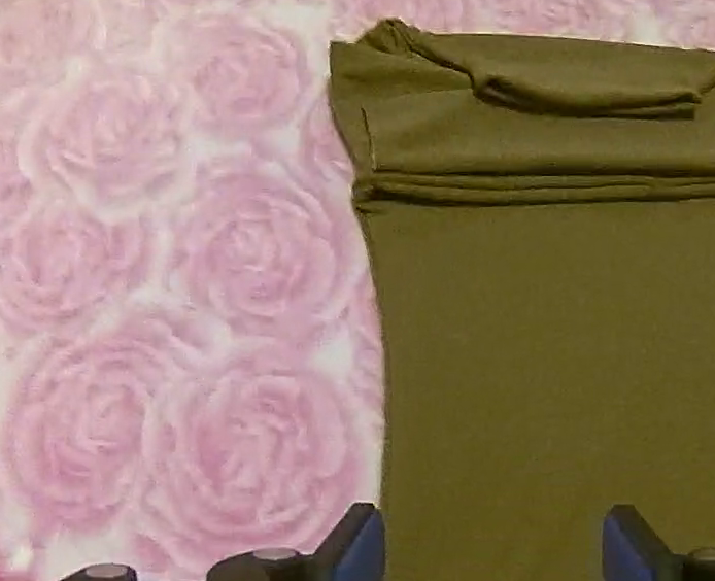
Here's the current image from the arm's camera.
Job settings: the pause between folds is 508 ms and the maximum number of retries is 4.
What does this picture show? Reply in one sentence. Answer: A partly folded olive-green garment lies on a surface with a pink and white rose pattern, with dark gripper parts visible along the bottom edge.
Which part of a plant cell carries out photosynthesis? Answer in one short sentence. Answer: Photosynthesis takes place in the chloroplasts.
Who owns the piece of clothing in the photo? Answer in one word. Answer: Unknown
How far is the surface at (563,37) from where the picture was taken, in inches? Format: JSON Answer: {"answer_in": 23.7}
Find the difference in distance from the camera, the surface at (209,104) versus the surface at (87,512). In inches, please. Format: JSON Answer: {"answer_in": 6.2}
How far is the olive-green garment at (612,337) from where the picture was taken, in inches? Format: JSON Answer: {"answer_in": 17.9}
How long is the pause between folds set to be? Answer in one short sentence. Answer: The pause between folds is set to 508 ms.
